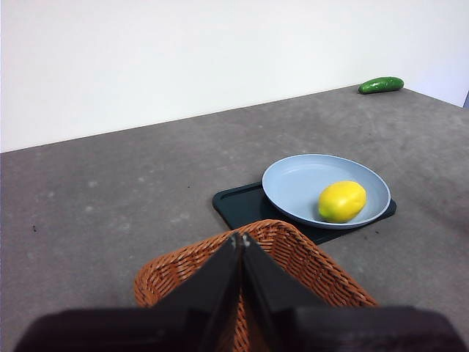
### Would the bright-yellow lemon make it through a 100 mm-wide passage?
yes

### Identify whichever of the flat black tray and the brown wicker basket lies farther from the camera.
Looking at the flat black tray and the brown wicker basket, the one further back is the flat black tray.

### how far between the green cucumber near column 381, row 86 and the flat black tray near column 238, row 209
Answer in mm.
The green cucumber and the flat black tray sit about 725 mm from each other.

